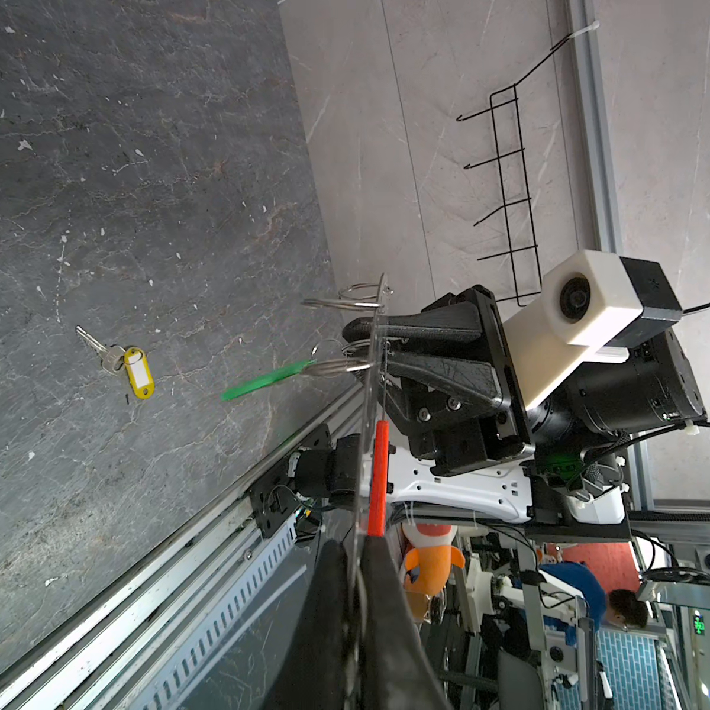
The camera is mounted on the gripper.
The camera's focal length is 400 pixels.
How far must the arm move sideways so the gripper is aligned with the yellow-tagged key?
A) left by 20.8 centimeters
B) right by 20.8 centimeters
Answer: A)
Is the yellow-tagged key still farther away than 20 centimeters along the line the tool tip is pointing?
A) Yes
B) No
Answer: A)
